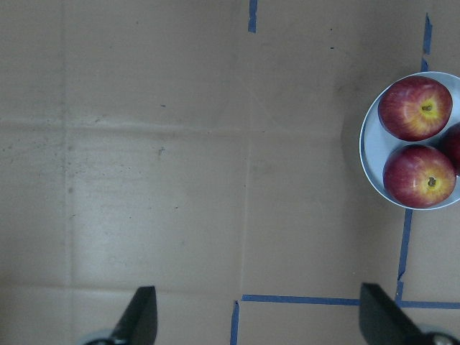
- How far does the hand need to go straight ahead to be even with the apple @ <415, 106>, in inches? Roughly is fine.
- 9 inches.
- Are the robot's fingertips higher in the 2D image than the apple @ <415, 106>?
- No.
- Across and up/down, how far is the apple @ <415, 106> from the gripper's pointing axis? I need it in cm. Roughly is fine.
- 20 centimeters to the right and 11 centimeters up.
